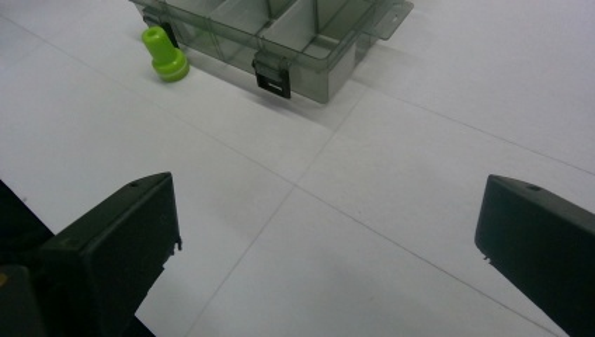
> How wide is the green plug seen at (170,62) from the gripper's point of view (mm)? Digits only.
21
